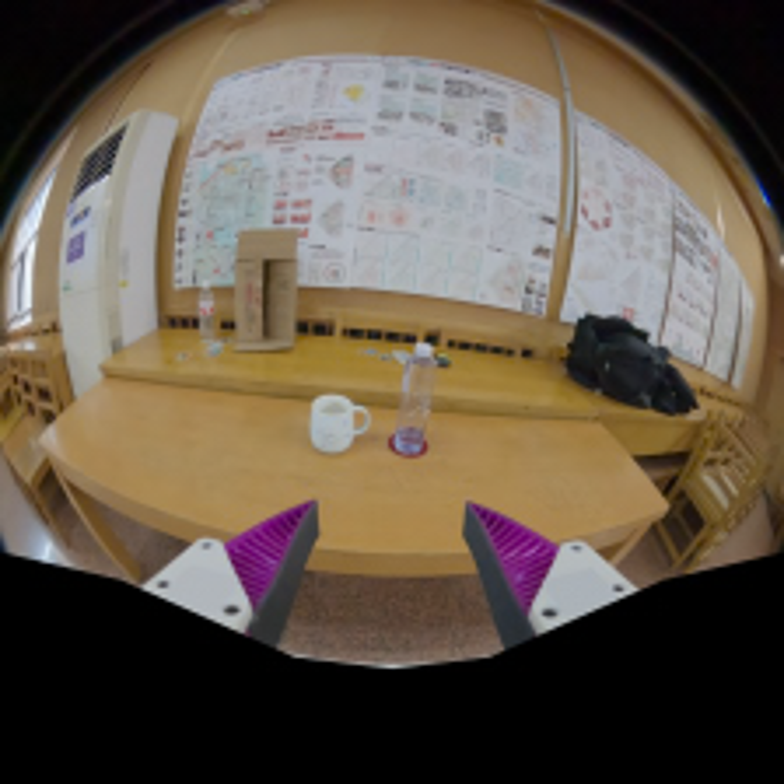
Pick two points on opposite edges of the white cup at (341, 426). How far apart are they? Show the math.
True size ~ 11.0 cm
Edge pixels: (341, 397), (341, 449)
Apparent size = 449 - 397 = 52 px
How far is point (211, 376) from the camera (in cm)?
76.4
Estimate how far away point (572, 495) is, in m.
0.556
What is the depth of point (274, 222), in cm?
100.2
